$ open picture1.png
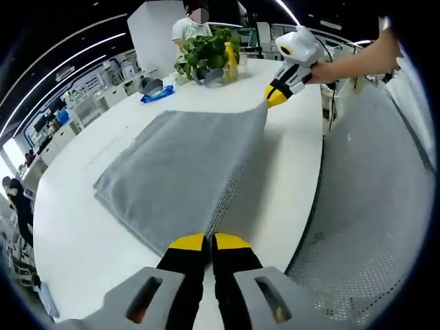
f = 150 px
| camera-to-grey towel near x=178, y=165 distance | 10.3 inches |
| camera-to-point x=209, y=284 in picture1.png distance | 5.5 inches |
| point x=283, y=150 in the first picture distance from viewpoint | 10.7 inches |
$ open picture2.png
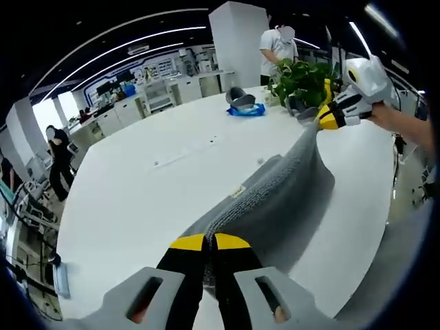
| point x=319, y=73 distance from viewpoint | 16.2 inches |
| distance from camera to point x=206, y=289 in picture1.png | 5.3 inches |
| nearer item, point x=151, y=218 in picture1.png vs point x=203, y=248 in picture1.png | Point x=203, y=248 in picture1.png |
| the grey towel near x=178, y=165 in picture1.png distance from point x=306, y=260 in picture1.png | 10.0 inches |
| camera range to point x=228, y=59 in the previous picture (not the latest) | 21.7 inches |
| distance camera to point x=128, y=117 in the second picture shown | 83.7 inches |
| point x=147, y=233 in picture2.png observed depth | 10.6 inches |
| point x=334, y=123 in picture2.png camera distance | 7.5 inches |
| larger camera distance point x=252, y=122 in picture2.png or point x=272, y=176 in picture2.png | Point x=252, y=122 in picture2.png |
